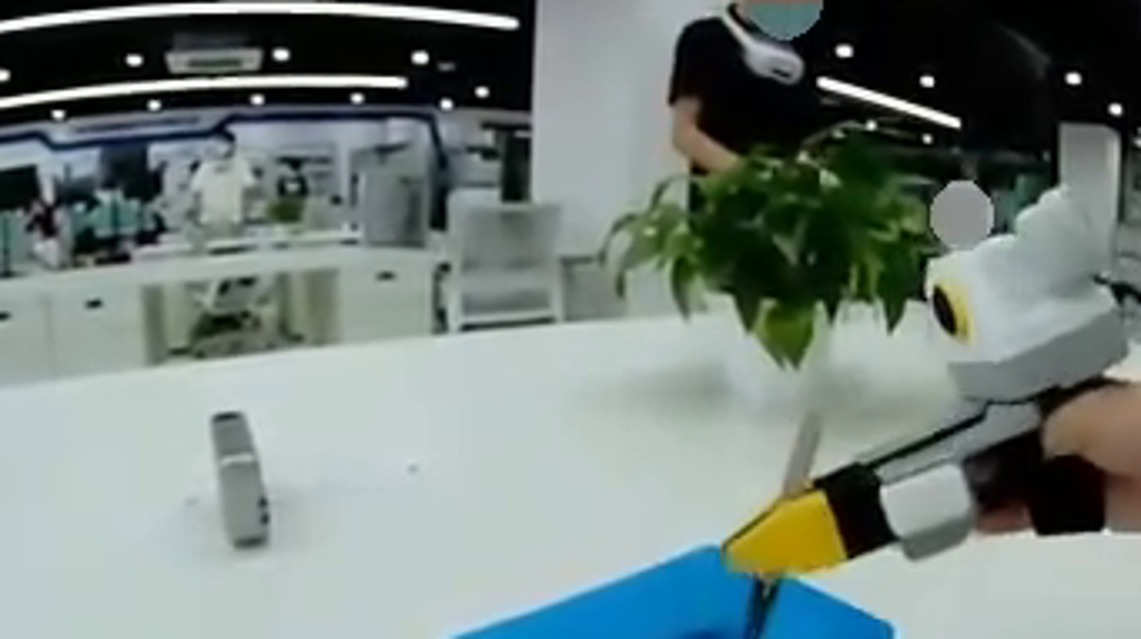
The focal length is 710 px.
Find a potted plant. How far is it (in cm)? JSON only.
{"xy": [808, 232], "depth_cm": 70.7}
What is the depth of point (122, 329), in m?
2.115
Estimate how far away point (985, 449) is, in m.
0.228
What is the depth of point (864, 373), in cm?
98.7
